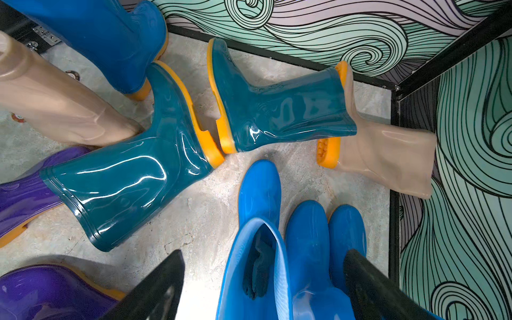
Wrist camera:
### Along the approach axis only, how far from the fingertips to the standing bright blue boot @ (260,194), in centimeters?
23.0

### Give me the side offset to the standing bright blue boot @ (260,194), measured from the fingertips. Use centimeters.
0.2 left

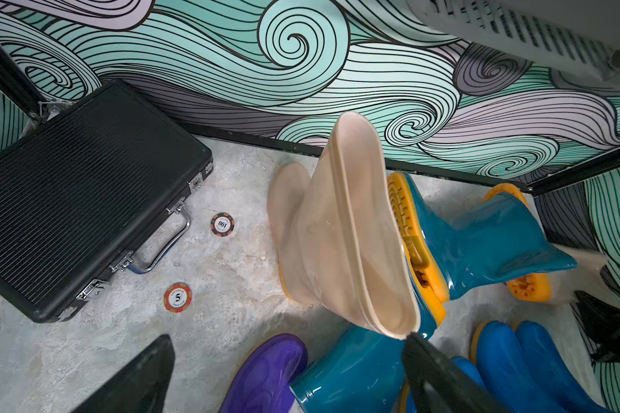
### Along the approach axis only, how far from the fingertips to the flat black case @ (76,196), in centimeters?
23.6

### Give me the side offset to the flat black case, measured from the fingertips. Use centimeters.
29.4 left

